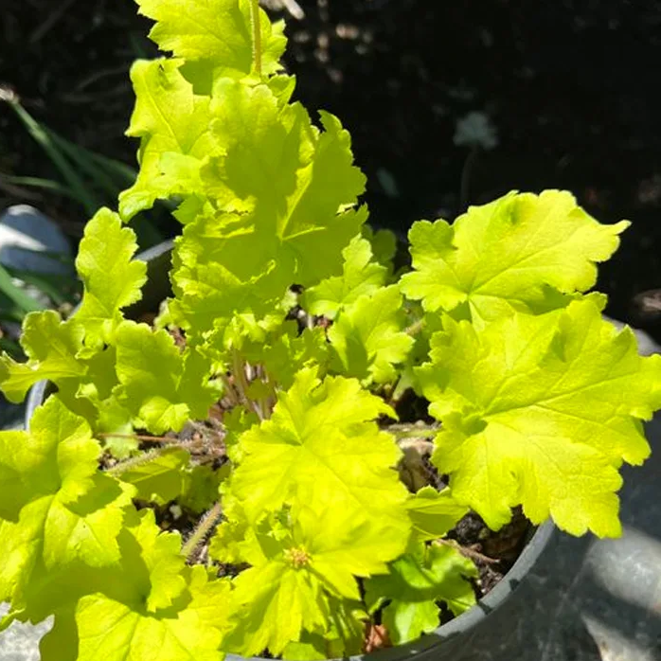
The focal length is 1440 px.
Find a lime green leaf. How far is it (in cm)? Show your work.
Location: (264, 217)
Endpoints: (219, 349), (302, 111)
Size in the image = sqrt((302 - 219)**2 + (349 - 111)**2) = 252 px
Real size ~ 8.8 cm
Distance = focal length * real size / size in the image = 1440 * 8.8 / 252 = 50.3 cm
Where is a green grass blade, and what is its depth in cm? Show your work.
Location: (58, 159)
Endpoints: (10, 101), (96, 210)
Size in the image = sqrt((96 - 10)**2 + (210 - 101)**2) = 139 px
Real size ~ 7.7 cm
Distance = focal length * real size / size in the image = 1440 * 7.7 / 139 = 79.8 cm
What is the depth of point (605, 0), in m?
0.95
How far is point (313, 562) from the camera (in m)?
0.48
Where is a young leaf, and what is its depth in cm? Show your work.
Location: (507, 256)
Endpoints: (402, 278), (626, 227)
Size in the image = sqrt((626 - 402)**2 + (278 - 227)**2) = 230 px
Real size ~ 8.5 cm
Distance = focal length * real size / size in the image = 1440 * 8.5 / 230 = 53.2 cm
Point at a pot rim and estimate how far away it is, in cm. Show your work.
Location: (388, 652)
Endpoints: (28, 402), (449, 637)
Size in the image = sqrt((449 - 28)**2 + (637 - 402)**2) = 482 px
Real size ~ 17.8 cm
Distance = focal length * real size / size in the image = 1440 * 17.8 / 482 = 53.2 cm
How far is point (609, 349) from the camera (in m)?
0.50
